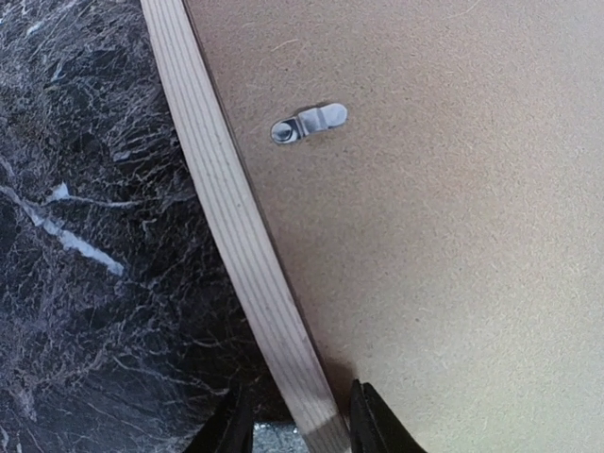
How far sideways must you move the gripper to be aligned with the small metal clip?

0.003 m right

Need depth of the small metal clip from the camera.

roughly 0.094 m

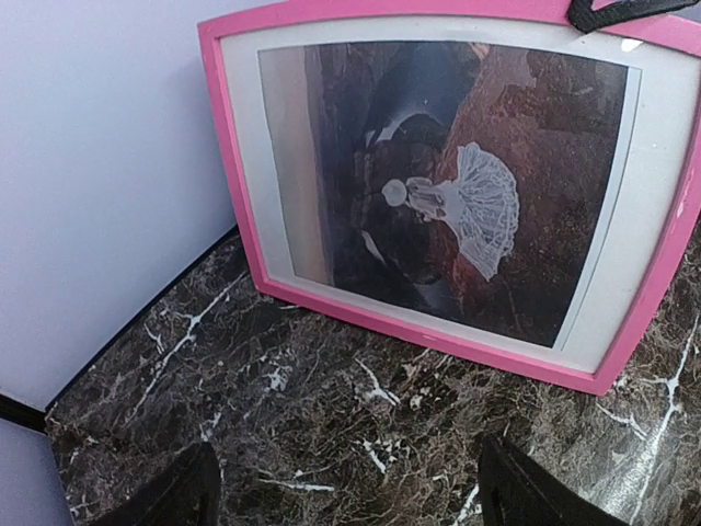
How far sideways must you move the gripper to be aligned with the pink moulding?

0.234 m right

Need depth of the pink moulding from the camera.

roughly 0.219 m

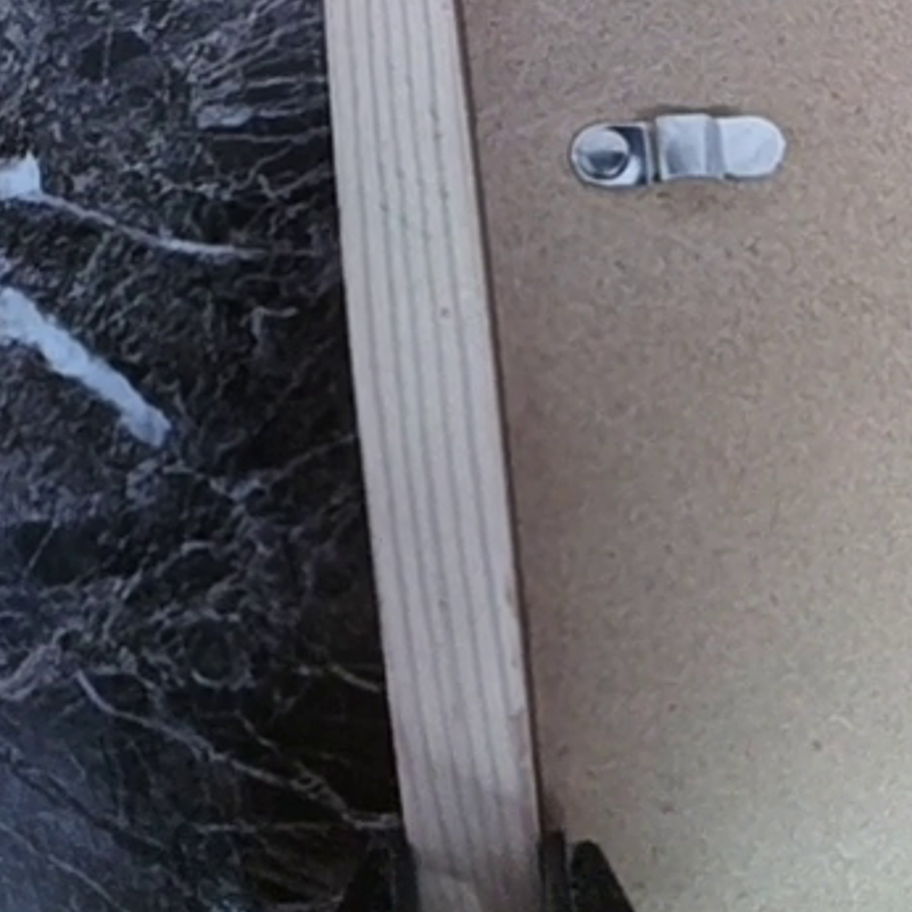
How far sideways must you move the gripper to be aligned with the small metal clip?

0.022 m right

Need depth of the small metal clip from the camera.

roughly 0.104 m

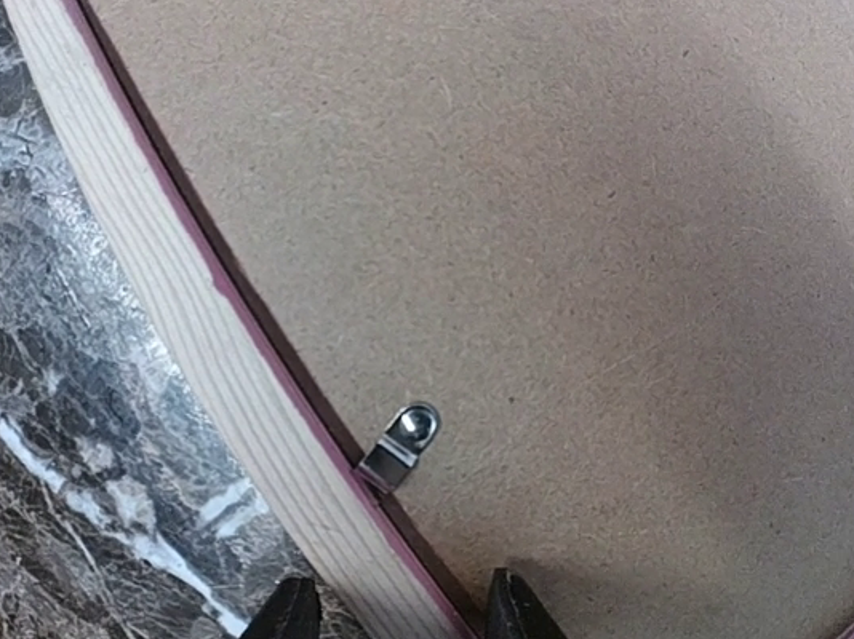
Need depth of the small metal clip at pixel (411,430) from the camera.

roughly 0.097 m

